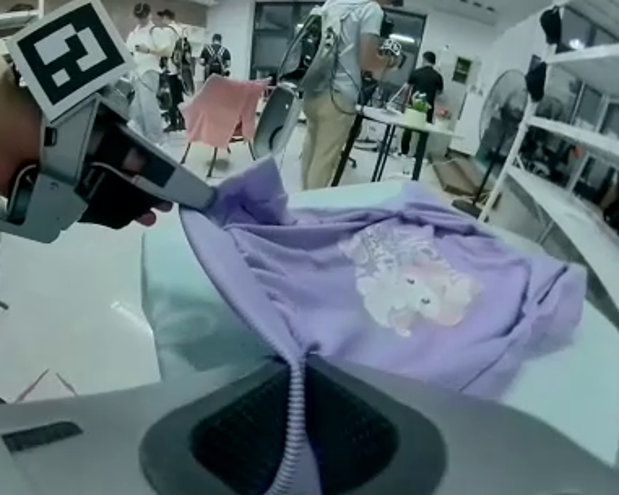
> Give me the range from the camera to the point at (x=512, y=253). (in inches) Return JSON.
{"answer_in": 13.1}
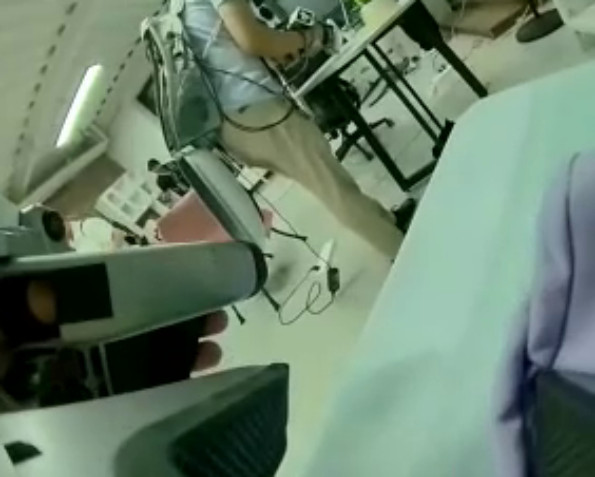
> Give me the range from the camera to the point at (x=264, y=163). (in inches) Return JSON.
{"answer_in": 43.0}
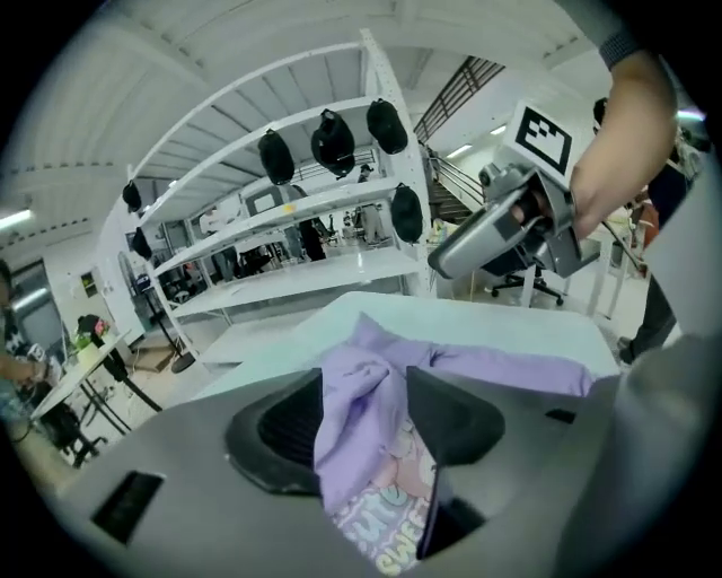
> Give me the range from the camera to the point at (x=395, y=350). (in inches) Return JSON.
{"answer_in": 9.1}
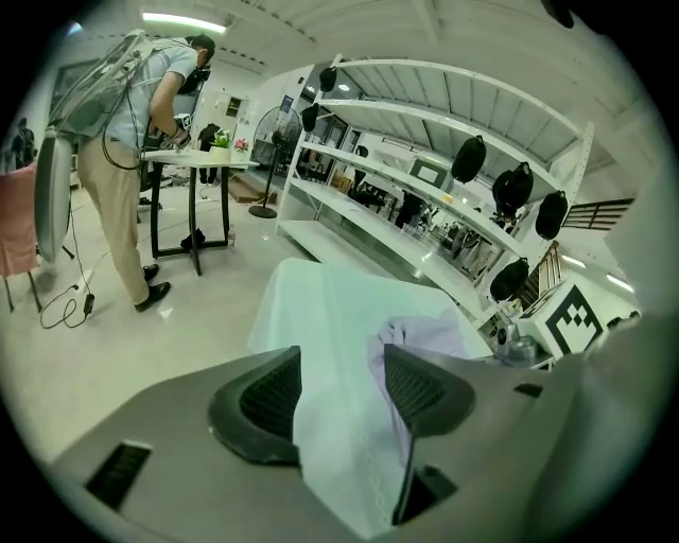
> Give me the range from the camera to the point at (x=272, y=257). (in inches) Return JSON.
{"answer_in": 54.9}
